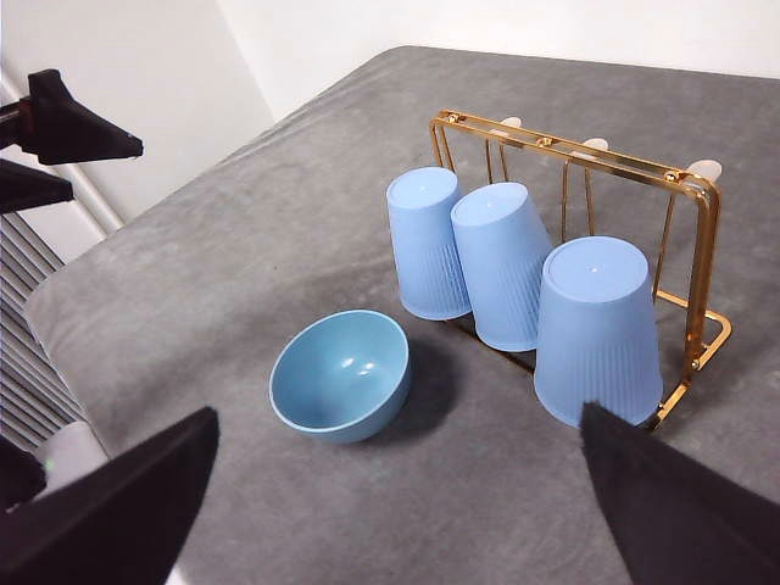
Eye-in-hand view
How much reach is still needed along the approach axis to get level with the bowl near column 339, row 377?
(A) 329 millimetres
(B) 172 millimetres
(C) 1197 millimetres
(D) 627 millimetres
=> A
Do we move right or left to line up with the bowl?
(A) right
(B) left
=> B
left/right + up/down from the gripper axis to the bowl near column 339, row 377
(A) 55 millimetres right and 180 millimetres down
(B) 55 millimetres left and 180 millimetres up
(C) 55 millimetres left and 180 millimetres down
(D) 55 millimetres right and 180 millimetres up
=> C
